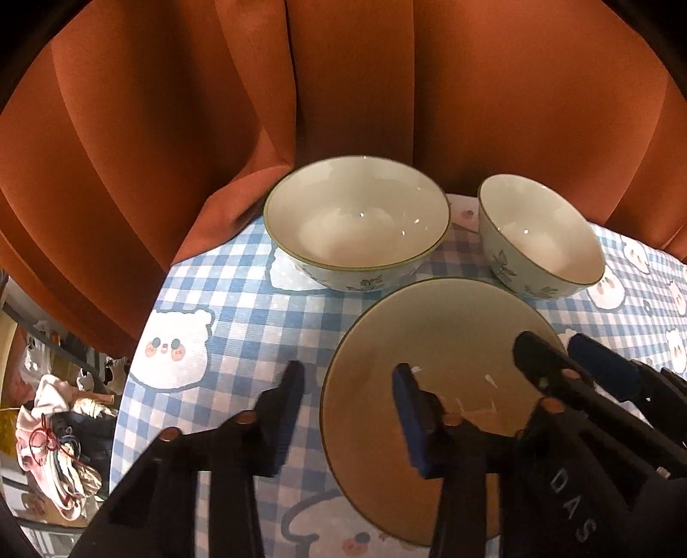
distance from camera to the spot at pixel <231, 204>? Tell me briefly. Roughly 21.9 cm from the viewpoint.
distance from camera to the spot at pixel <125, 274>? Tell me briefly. Roughly 31.1 cm from the viewpoint.
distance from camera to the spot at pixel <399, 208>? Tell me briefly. Roughly 19.6 cm from the viewpoint.
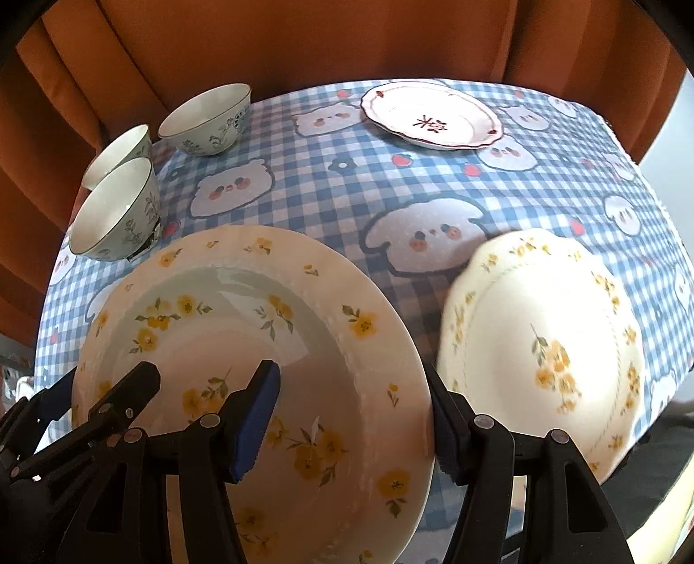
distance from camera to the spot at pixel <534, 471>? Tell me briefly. Roughly 5.2 cm from the viewpoint.
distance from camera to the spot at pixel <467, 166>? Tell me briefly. Roughly 26.6 cm from the viewpoint.
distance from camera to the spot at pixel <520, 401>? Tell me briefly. Roughly 15.3 cm from the viewpoint.
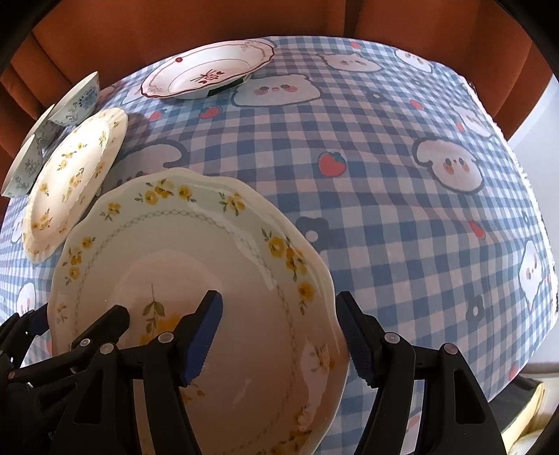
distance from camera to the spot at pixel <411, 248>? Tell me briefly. Roughly 13.5 cm from the viewpoint.
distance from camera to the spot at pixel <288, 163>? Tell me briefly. Roughly 16.1 cm from the viewpoint.
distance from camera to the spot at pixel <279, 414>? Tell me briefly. Roughly 8.6 cm from the viewpoint.
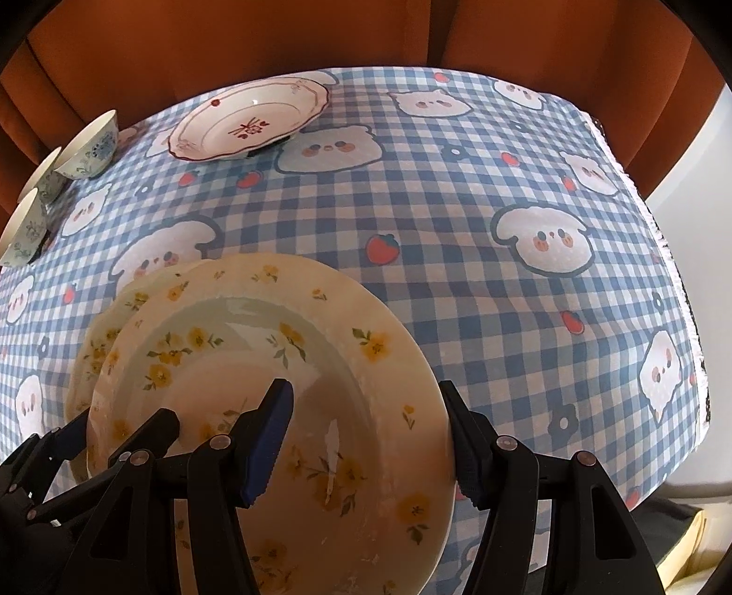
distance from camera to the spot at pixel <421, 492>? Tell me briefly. Roughly 7.3 cm from the viewpoint.
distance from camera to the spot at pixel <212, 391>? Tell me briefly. Roughly 12.4 cm from the viewpoint.
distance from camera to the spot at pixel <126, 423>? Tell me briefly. Roughly 10.8 cm from the viewpoint.
